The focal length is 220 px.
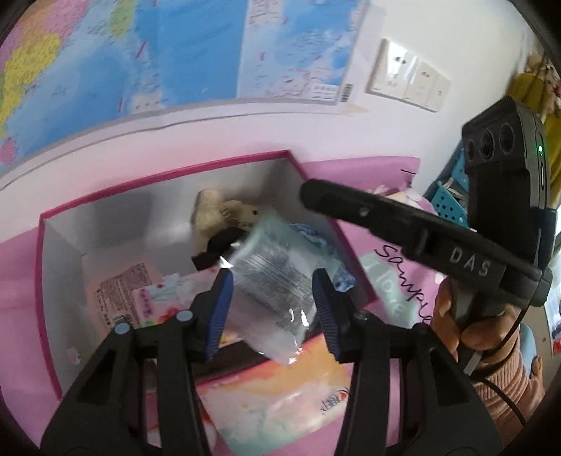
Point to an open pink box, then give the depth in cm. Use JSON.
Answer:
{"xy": [169, 175], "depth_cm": 17.4}

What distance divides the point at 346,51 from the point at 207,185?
0.219m

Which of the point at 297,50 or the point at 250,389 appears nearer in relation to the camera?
the point at 250,389

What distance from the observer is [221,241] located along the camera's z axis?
0.550ft

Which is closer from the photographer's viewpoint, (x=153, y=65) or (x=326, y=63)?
(x=153, y=65)

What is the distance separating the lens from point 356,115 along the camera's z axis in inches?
10.45

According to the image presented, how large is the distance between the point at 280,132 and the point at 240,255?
0.562 ft

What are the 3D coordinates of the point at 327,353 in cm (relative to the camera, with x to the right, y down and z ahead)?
(4.7, 11.3, 15.6)

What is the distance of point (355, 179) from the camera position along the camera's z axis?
353mm

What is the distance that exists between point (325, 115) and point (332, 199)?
0.666ft

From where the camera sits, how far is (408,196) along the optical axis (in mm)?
397

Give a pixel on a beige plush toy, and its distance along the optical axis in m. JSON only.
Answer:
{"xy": [217, 214], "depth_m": 0.209}

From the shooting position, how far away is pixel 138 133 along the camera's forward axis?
16.8cm

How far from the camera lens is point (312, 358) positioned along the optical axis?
0.499ft

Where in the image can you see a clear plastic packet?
[277, 253]

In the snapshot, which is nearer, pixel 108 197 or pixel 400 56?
pixel 108 197

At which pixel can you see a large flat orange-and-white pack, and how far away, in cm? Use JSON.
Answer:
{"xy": [281, 396], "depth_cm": 12.6}

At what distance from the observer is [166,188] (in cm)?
18.1

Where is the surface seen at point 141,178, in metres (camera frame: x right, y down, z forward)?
(-0.116, -0.038, 0.163)

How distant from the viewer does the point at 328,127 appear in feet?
0.878

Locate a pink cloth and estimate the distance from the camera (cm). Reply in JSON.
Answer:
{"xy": [386, 175], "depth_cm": 38.8}

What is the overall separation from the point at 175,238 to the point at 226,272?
152 mm

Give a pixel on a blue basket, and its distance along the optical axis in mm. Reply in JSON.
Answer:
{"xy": [449, 203], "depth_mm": 600}
